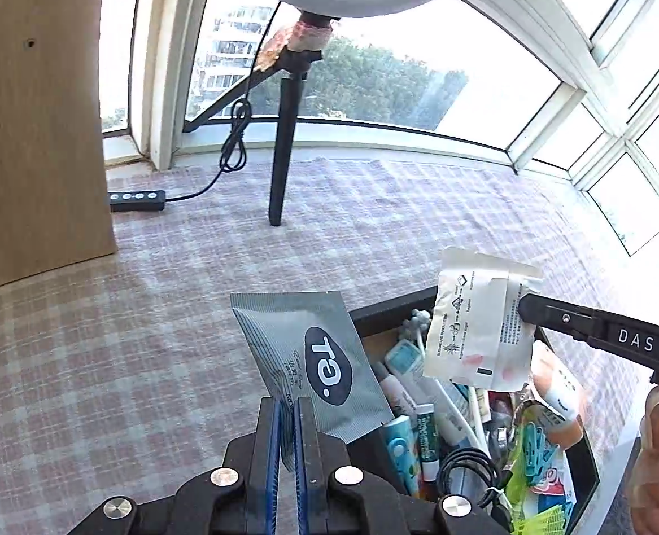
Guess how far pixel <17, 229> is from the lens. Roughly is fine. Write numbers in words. Twenty centimetres.
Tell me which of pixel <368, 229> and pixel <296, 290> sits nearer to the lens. Pixel <296, 290>.
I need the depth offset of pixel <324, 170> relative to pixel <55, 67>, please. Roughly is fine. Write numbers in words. Thirty-four centimetres.
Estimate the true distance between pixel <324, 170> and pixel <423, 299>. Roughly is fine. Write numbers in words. Twenty-five centimetres.
